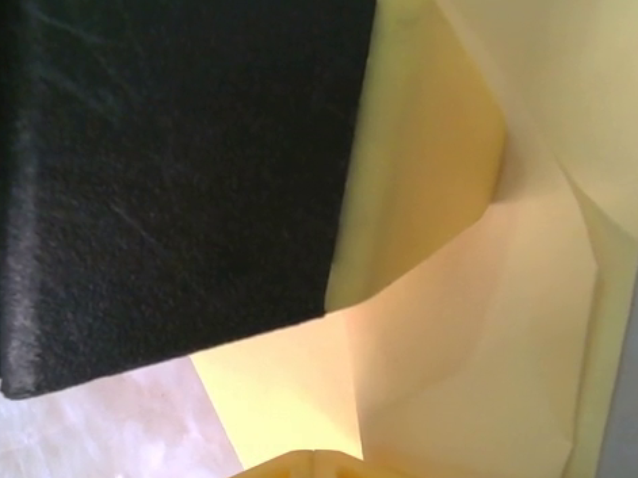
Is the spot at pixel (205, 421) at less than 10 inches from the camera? Yes.
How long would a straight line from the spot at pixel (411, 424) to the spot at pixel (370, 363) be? 0.5 inches.
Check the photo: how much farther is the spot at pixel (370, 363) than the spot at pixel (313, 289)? 1.8 inches.
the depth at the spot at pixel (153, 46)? 1.7 inches.
